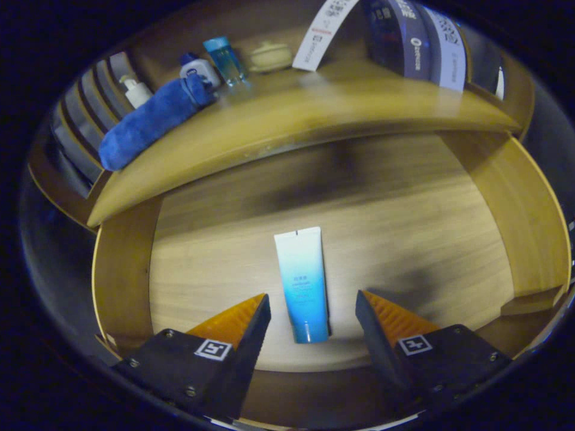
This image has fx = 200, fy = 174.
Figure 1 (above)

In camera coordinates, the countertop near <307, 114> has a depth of 124 millimeters.
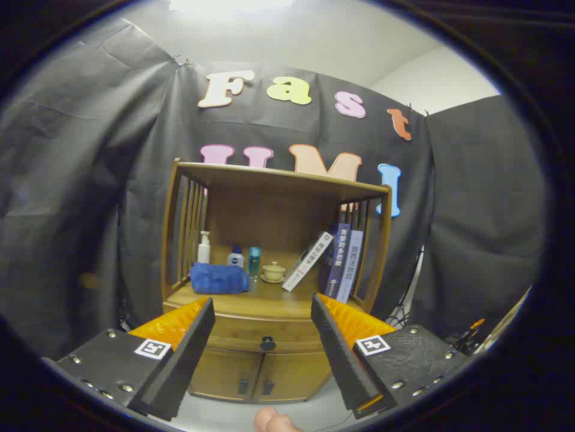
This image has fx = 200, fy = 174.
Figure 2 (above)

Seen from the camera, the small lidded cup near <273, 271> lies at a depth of 660 millimeters.
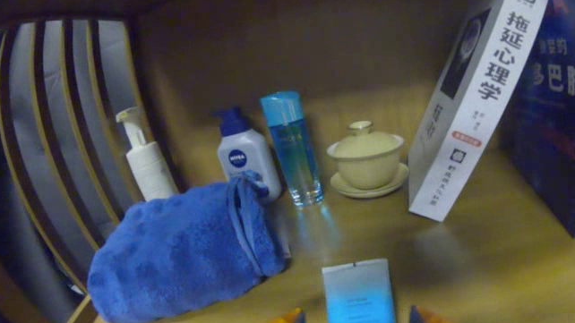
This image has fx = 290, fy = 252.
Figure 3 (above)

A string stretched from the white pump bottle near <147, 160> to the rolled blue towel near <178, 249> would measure 184 millimeters.
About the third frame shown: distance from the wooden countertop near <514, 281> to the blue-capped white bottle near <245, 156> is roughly 301 millimeters
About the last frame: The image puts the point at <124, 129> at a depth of 335 millimeters.
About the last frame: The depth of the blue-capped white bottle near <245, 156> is 343 millimeters.
